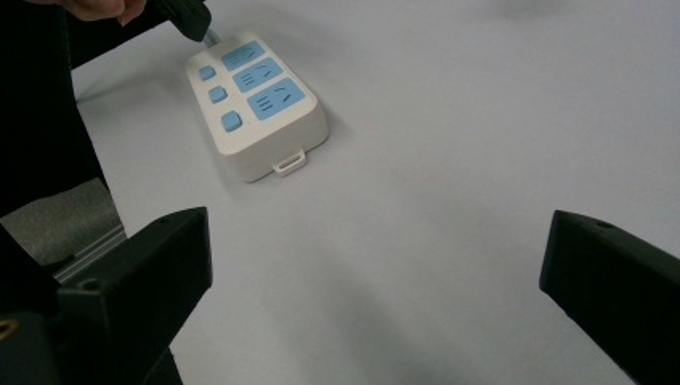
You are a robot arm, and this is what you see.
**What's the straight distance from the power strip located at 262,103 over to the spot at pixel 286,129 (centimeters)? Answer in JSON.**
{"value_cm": 3.4}

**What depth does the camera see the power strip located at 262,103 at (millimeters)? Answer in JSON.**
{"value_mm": 232}

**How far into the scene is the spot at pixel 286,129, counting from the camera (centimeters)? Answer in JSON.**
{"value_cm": 21.3}

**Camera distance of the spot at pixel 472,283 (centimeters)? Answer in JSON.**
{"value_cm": 15.2}

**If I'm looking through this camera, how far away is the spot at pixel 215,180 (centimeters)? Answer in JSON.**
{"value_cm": 24.4}

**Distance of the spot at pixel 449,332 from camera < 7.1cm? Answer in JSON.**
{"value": false}

